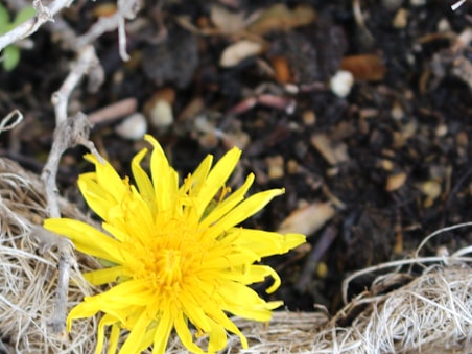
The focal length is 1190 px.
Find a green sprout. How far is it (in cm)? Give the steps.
Position in the image: (5, 27)
Opposite edges: (1, 3), (8, 70)
Apparent span = sqrt((8 - 1)^2 + (70 - 3)^2) = 67 px
Real span: about 1.2 cm
Distance = focal length * real span / apparent span = 1190 * 1.2 / 67 = 21.3 cm
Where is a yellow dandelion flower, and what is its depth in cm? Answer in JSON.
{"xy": [172, 259], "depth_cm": 18.3}
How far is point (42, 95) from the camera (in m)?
0.228
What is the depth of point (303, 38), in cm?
22.4
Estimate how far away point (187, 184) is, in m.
0.185
